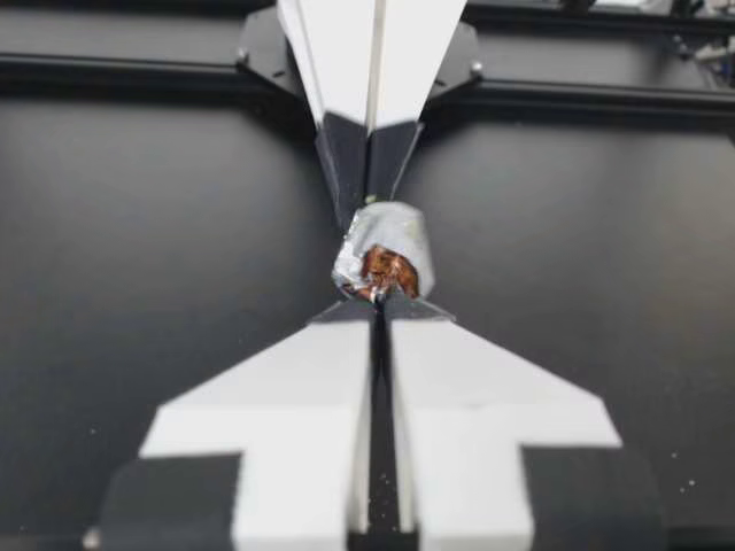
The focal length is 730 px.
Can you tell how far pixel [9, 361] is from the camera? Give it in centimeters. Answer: That's 37.9 cm.
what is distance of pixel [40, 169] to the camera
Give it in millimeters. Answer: Looks like 501 mm.
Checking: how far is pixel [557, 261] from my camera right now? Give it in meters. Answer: The camera is 0.459 m from pixel [557, 261].
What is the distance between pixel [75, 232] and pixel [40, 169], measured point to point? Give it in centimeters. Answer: Looks like 7.7 cm.
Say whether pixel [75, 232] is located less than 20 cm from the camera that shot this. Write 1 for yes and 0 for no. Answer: 0
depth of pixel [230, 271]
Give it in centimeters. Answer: It's roughly 43.7 cm from the lens.
